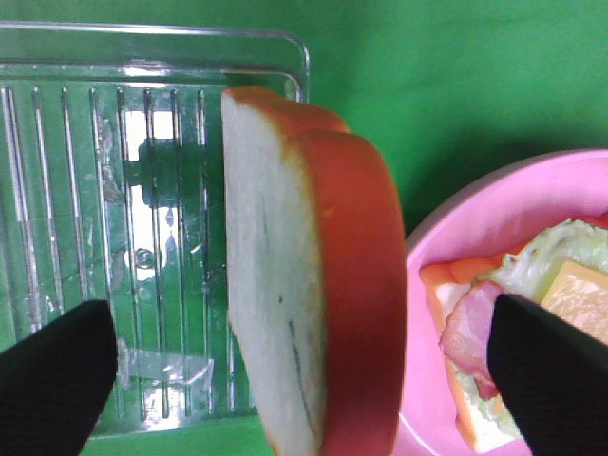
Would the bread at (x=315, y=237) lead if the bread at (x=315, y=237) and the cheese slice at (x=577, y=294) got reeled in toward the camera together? yes
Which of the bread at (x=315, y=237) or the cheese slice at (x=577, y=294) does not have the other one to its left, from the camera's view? the bread
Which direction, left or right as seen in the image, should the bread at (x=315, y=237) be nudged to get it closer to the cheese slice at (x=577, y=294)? right
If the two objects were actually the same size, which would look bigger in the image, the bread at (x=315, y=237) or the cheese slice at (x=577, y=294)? the bread
